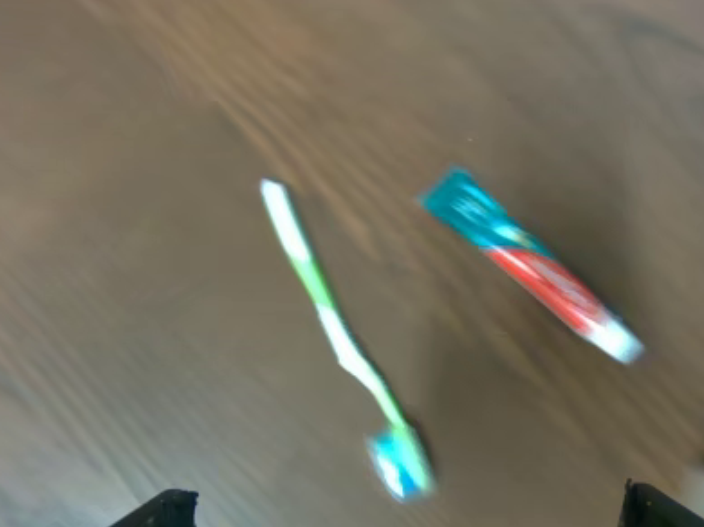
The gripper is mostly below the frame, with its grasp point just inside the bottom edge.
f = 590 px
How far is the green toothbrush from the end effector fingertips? 8.6 in in a straight line.
